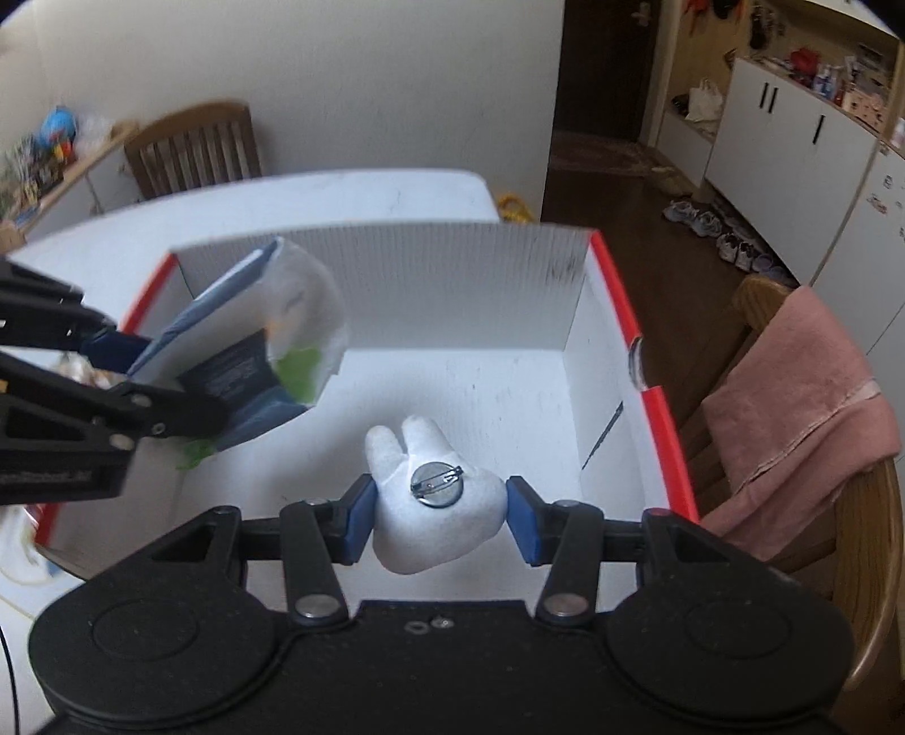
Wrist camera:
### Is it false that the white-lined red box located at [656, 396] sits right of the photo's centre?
no

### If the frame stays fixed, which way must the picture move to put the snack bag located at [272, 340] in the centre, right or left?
right

